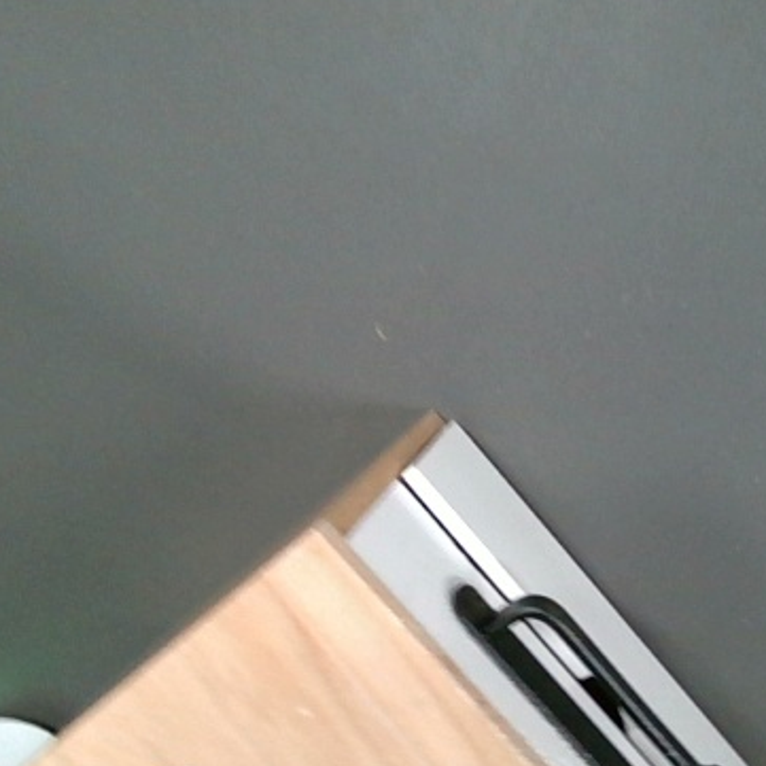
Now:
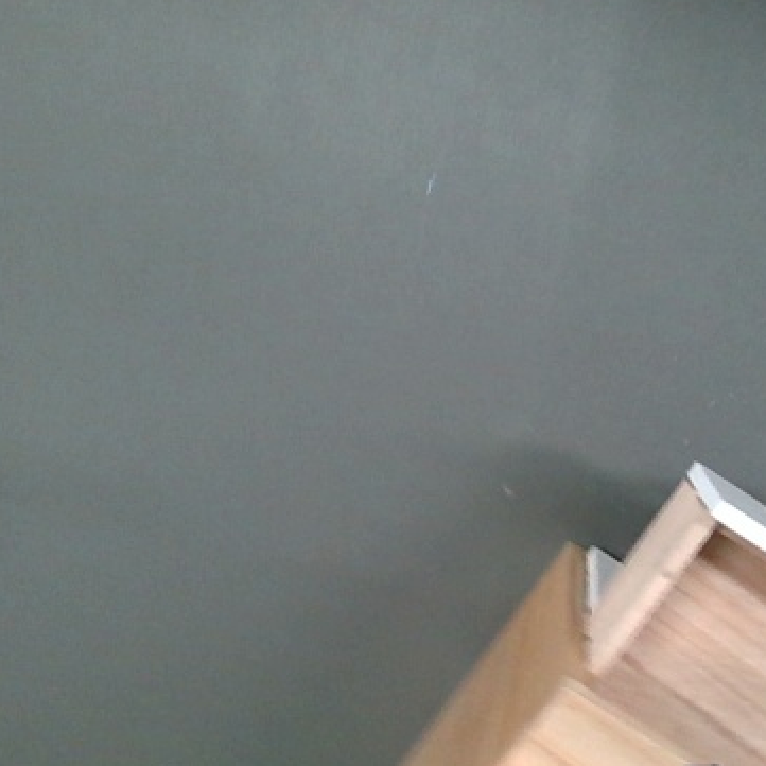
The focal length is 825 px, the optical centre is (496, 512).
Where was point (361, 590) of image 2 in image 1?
[195, 402]
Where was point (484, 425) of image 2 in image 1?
[371, 251]
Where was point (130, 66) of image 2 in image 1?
out of view
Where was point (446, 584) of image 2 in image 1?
[288, 421]
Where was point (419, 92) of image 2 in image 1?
out of view
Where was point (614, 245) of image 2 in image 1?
[566, 78]
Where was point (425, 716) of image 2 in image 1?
[233, 560]
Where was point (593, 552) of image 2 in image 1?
[450, 427]
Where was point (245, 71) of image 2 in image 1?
out of view
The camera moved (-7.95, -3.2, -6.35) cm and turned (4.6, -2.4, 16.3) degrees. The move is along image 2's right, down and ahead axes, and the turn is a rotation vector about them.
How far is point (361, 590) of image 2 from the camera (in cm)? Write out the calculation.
Same point in image 1: (195, 402)
Lens distortion: small
Corrected for the turn = (195, 402) rotated by (-4.6, 2.4, -16.3) degrees = (225, 551)
Shift in x = 225 - 361 = -136 px
Pixels from centre = 225 - 496 = -271 px
Depth = (focal length * move right - pixels from centre * move ahead) / shift = (825 * (-7.95) - (-271) * (-6.35)) / (-136) = (-6558.75 - 1720.85) / (-136) = -8279.6 / (-136) = 60.9 cm
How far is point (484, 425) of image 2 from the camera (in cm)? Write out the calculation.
Same point in image 1: (371, 251)
Lens distortion: small
Corrected for the turn = (371, 251) rotated by (-4.6, 2.4, -16.3) degrees = (351, 362)
Shift in x = 351 - 484 = -133 px
Pixels from centre = 351 - 496 = -145 px
Depth = (focal length * move right - pixels from centre * move ahead) / shift = (825 * (-7.95) - (-145) * (-6.35)) / (-133) = (-6558.75 - 920.75) / (-133) = -7479.5 / (-133) = 56.2 cm
